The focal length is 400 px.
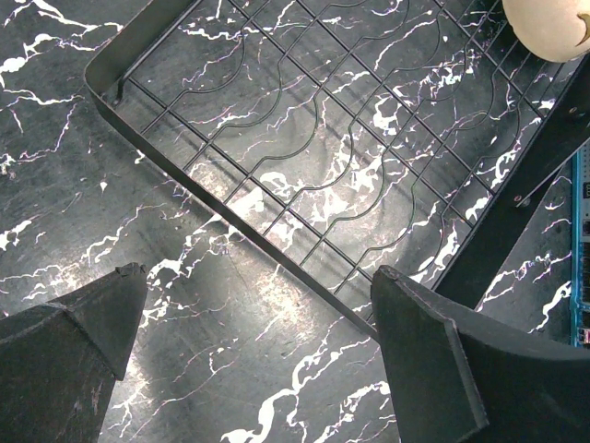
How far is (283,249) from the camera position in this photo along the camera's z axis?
1.030ft

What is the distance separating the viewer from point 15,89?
0.846 feet

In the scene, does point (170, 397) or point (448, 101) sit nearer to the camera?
point (170, 397)

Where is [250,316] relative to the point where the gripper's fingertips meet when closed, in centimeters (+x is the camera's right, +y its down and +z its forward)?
(-2.0, 5.3, 15.6)

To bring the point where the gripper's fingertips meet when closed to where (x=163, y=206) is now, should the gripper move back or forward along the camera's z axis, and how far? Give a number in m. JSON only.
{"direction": "forward", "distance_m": 0.138}

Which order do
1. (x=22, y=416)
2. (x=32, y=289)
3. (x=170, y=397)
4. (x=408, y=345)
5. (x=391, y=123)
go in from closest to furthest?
(x=22, y=416) < (x=408, y=345) < (x=32, y=289) < (x=170, y=397) < (x=391, y=123)

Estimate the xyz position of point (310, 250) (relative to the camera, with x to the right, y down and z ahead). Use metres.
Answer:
(0.012, 0.023, 0.321)

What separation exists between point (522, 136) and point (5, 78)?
0.431 meters

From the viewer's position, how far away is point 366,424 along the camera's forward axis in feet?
1.092

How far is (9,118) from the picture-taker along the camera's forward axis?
0.841ft

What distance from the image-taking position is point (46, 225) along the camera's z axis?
0.262 meters

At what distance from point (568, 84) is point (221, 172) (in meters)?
0.326

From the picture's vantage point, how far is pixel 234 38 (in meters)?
0.305

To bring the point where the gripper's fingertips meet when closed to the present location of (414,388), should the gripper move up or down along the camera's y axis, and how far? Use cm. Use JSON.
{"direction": "down", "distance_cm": 2.5}

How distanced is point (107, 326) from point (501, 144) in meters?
0.379

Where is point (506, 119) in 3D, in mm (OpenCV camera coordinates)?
(199, -96, 384)

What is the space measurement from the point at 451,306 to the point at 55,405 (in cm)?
9.6

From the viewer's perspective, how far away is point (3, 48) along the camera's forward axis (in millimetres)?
256

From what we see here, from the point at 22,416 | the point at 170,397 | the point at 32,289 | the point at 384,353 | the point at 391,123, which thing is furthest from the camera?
the point at 391,123

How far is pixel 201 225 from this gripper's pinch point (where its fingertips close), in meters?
0.157

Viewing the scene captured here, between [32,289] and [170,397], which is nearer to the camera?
[32,289]

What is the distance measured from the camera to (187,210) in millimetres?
292

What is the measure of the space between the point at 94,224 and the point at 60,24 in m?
0.140

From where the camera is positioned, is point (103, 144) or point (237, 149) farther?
point (237, 149)

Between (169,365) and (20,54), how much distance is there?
0.237 m

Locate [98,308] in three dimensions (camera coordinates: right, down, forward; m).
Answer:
(-0.054, 0.024, 0.107)

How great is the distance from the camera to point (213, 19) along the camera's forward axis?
300 millimetres
